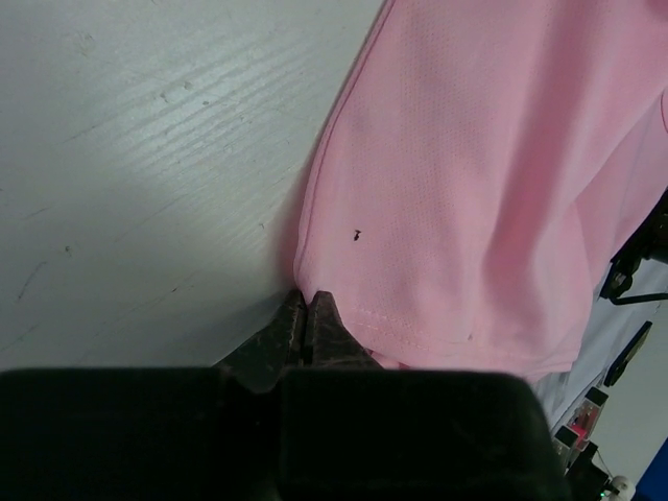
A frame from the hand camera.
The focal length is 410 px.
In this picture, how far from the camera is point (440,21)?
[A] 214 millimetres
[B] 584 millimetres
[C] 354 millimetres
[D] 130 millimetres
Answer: [D]
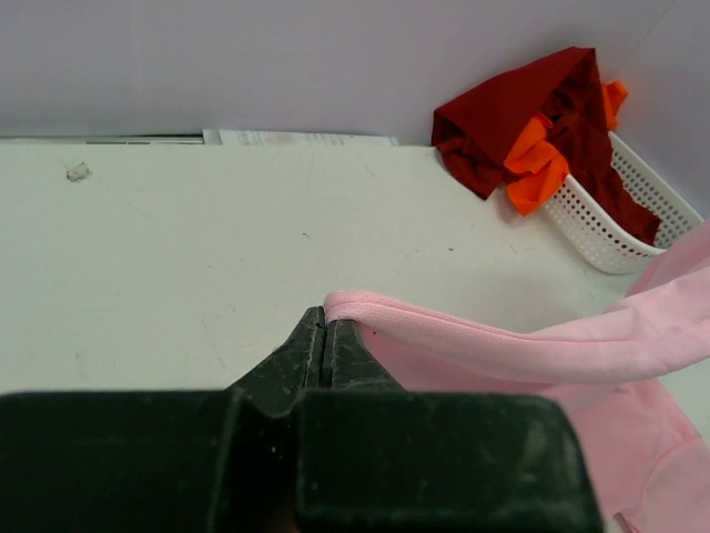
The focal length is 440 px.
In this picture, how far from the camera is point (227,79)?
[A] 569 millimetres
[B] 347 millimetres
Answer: [A]
